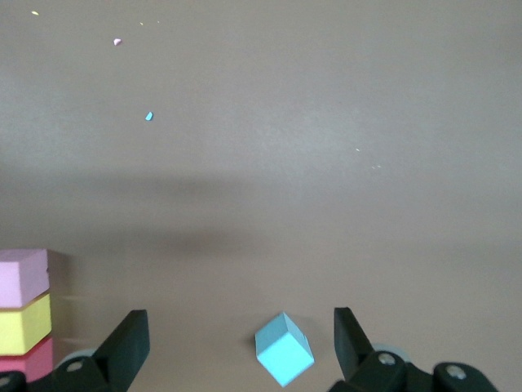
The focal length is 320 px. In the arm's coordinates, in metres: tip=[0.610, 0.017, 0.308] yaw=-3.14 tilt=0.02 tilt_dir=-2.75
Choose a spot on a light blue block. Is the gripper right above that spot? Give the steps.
Light blue block: pixel (283, 351)
Where the gripper would land: (248, 215)
Gap right in the picture ≈ 0.045 m
Gap up in the picture ≈ -0.181 m
Picture right, in the arm's axes = (cos(yaw), sin(yaw)) = (cos(-3.14), sin(-3.14)) = (-1.000, -0.002)
Picture up, in the arm's axes = (-sin(yaw), cos(yaw)) = (0.002, -1.000)
Move = gap right · picture right + gap up · picture up = 0.045 · (-1.000, -0.002) + (-0.181) · (0.002, -1.000) = (-0.045, 0.181) m
Goal = tip + move = (0.610, 0.017) + (-0.045, 0.181) = (0.565, 0.198) m
Length of the move = √((-0.045)² + 0.181²) = 0.187 m
Lined up (within 0.02 m)? 0.187 ≥ 0.02, so no
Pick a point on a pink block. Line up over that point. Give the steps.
Pink block: pixel (24, 277)
Where the gripper would land: (248, 215)
Gap right in the picture ≈ -0.301 m
Gap up in the picture ≈ -0.071 m
Picture right, in the arm's axes = (cos(yaw), sin(yaw)) = (cos(-3.14), sin(-3.14)) = (-1.000, -0.002)
Picture up, in the arm's axes = (-sin(yaw), cos(yaw)) = (0.002, -1.000)
Move = gap right · picture right + gap up · picture up = -0.301 · (-1.000, -0.002) + (-0.071) · (0.002, -1.000) = (0.301, 0.072) m
Goal = tip + move = (0.610, 0.017) + (0.301, 0.072) = (0.911, 0.089) m
Length of the move = √(0.301² + 0.072²) = 0.309 m
Lined up to begin with (within 0.02 m)? 0.309 ≥ 0.02, so no
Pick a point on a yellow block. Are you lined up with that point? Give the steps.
Yellow block: pixel (24, 326)
Where the gripper would land: (248, 215)
Gap right in the picture ≈ -0.303 m
Gap up in the picture ≈ -0.137 m
Picture right, in the arm's axes = (cos(yaw), sin(yaw)) = (cos(-3.14), sin(-3.14)) = (-1.000, -0.002)
Picture up, in the arm's axes = (-sin(yaw), cos(yaw)) = (0.002, -1.000)
Move = gap right · picture right + gap up · picture up = -0.303 · (-1.000, -0.002) + (-0.137) · (0.002, -1.000) = (0.303, 0.138) m
Goal = tip + move = (0.610, 0.017) + (0.303, 0.138) = (0.913, 0.155) m
Length of the move = √(0.303² + 0.138²) = 0.333 m
Lined up (within 0.02 m)? 0.333 ≥ 0.02, so no
